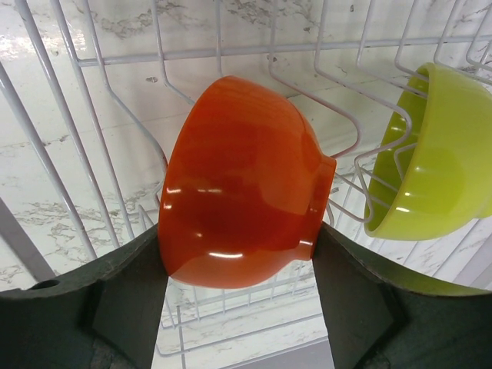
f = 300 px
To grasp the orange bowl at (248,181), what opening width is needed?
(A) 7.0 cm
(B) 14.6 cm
A
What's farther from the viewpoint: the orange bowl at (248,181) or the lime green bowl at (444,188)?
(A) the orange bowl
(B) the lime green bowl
B
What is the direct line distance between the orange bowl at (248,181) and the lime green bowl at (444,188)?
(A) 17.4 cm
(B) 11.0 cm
B
